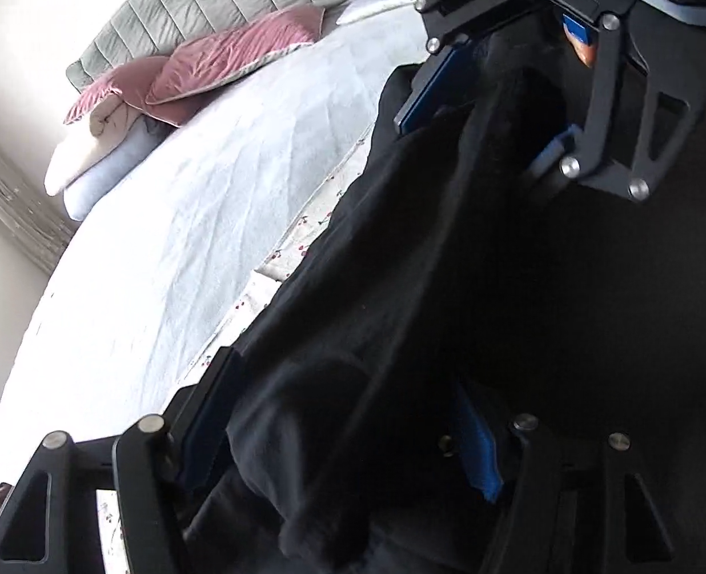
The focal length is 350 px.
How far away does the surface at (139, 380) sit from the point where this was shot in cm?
28.1 cm

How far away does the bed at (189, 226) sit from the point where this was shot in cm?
41.9 cm

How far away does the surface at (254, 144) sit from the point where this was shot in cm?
48.1 cm

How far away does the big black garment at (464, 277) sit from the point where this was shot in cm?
10.4 cm

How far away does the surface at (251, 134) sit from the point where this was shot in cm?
52.5 cm

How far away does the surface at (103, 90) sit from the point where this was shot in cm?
89.2 cm

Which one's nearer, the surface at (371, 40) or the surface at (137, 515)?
The surface at (137, 515)

